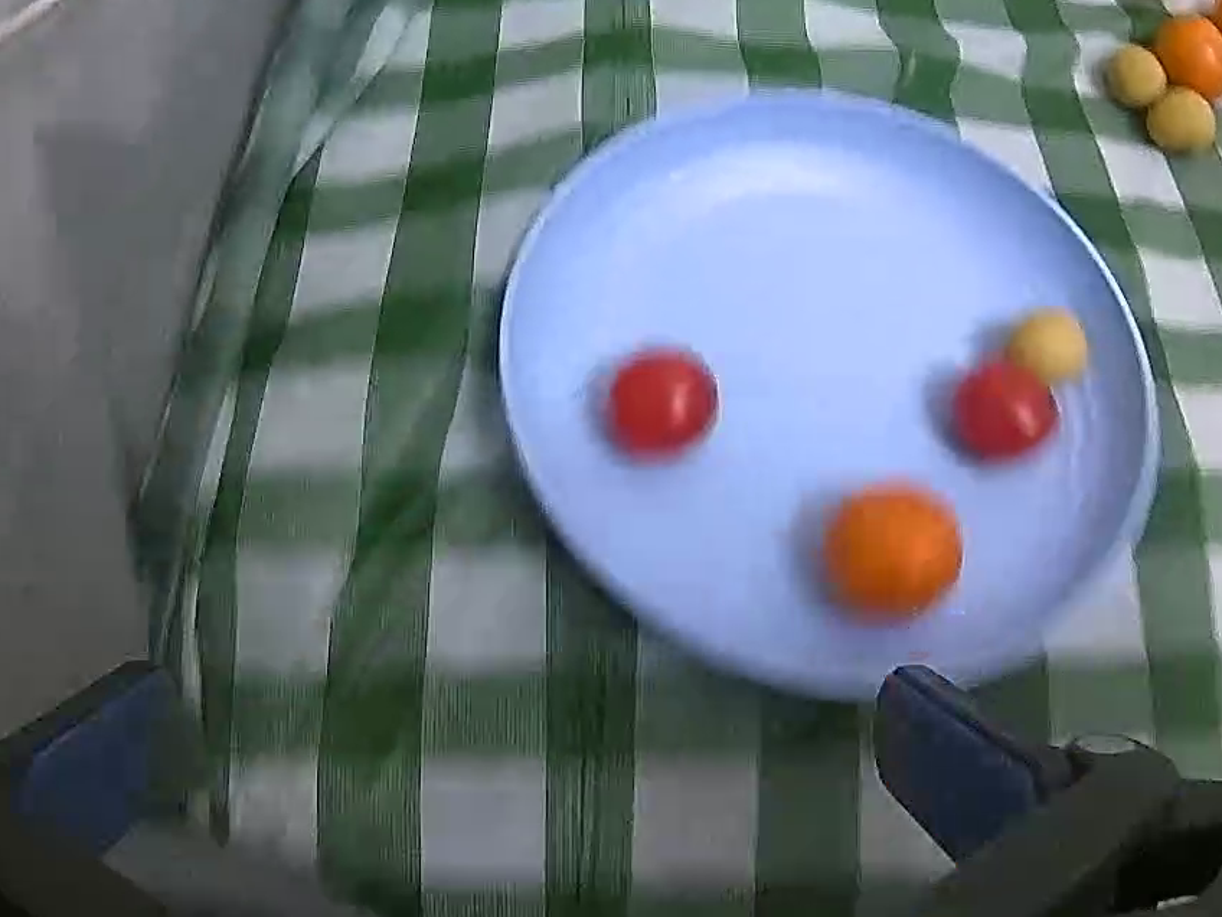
(1) To crop away whatever lies beyond the red tomato at x=663, y=400, on the side opposite the small yellow fruit at x=1046, y=343, which edge of the image would you trim, right or left?
[A] right
[B] left
Solution: B
(2) A cursor meant for the red tomato at x=663, y=400 was placed on the orange at x=894, y=548 by mistake. Which direction, as seen in this photo, corrects it: right or left?
[A] left
[B] right
Solution: A
(3) After mirroring the image top-to-bottom, which would appear higher, the orange at x=894, y=548 or the small yellow fruit at x=1046, y=343?
[A] the small yellow fruit
[B] the orange
Solution: B
(4) If the photo is rotated 90 degrees clockwise, which ends up farther left: the orange at x=894, y=548 or the red tomato at x=663, y=400?
[A] the orange
[B] the red tomato
Solution: A
